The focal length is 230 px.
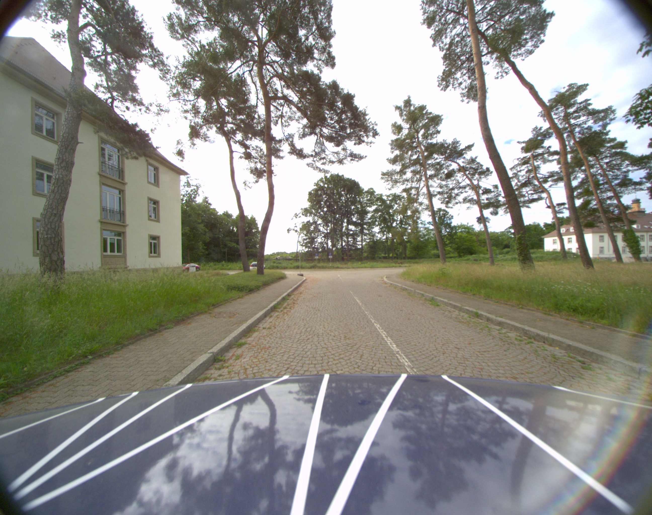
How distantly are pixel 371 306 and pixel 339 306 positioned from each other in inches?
46.8

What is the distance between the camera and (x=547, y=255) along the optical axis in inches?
2031

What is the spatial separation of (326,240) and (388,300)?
228ft

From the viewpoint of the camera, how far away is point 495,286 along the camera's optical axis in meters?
8.36

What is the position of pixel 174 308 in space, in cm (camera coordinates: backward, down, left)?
(-620, 130, 415)

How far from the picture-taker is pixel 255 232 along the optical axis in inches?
2675

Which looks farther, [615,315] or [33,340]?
[615,315]

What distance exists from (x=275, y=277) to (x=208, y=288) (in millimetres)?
8659

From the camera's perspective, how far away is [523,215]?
11.8 metres

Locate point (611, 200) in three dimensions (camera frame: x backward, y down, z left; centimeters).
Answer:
(-3512, -916, -4366)

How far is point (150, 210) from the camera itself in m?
22.0

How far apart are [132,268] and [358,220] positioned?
58.9 m

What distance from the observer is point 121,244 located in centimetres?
1893

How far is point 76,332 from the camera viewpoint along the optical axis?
157 inches

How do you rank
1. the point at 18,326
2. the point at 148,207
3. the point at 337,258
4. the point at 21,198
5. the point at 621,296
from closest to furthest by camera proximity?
the point at 18,326 → the point at 621,296 → the point at 21,198 → the point at 148,207 → the point at 337,258

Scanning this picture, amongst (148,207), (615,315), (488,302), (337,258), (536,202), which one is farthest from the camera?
(337,258)

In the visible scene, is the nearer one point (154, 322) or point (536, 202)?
point (154, 322)

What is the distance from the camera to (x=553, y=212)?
31.3m

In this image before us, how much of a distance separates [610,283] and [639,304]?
129 inches

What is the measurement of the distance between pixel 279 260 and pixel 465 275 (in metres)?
61.8

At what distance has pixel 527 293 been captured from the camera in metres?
7.17

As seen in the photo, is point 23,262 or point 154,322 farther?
point 23,262

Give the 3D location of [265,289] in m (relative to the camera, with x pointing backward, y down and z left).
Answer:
(-12.78, 1.62, 3.48)
